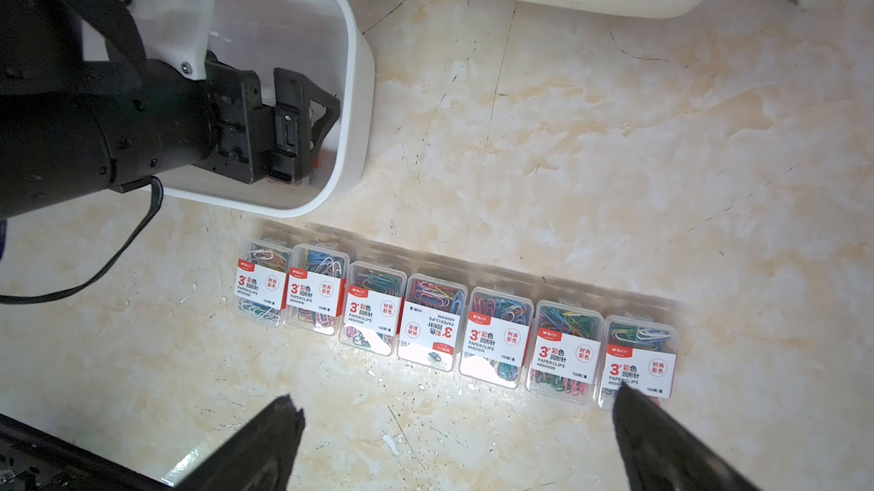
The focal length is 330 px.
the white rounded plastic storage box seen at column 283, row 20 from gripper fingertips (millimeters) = 333
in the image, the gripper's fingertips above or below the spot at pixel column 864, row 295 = below
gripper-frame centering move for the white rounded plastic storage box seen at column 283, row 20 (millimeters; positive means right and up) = (-156, 111)
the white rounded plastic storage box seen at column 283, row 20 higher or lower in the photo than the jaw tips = higher
